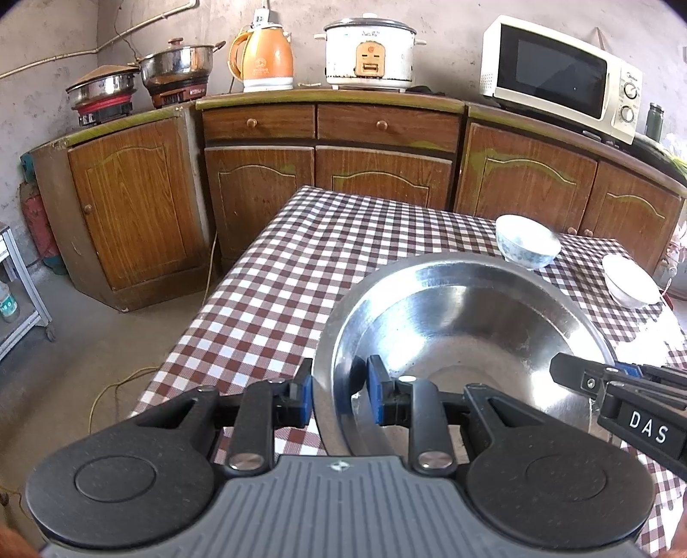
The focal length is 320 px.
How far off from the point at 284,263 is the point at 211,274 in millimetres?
717

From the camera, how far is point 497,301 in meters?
0.180

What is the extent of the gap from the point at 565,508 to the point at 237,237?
1091mm

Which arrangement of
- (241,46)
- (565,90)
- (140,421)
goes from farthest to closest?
(241,46) → (565,90) → (140,421)

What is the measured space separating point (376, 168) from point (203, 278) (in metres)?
0.729

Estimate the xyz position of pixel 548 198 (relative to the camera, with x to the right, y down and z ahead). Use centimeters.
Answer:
(53.9, -24.0, 68.0)

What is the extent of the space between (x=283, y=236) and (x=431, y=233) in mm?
276

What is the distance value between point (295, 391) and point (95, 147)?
100.3 cm

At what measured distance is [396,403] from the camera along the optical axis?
9.9 cm

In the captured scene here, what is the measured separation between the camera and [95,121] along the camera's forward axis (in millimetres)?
781

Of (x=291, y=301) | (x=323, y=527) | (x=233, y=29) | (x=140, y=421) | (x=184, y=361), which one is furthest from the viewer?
(x=233, y=29)

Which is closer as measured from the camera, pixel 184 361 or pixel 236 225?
pixel 184 361

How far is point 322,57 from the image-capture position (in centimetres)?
100.4

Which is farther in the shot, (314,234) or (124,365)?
(124,365)

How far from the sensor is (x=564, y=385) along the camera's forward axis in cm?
13.2

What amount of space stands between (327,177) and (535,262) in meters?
0.582

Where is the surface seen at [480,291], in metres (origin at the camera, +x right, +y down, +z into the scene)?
(0.085, 0.000, 0.182)

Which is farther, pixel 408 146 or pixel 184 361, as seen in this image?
pixel 408 146

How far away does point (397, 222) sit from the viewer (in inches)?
24.38

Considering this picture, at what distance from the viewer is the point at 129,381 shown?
30.71 inches

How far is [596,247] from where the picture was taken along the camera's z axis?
61.1cm

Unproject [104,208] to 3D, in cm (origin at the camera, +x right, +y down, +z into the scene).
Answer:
(-74.4, -25.9, 77.2)

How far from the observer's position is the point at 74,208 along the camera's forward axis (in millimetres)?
742
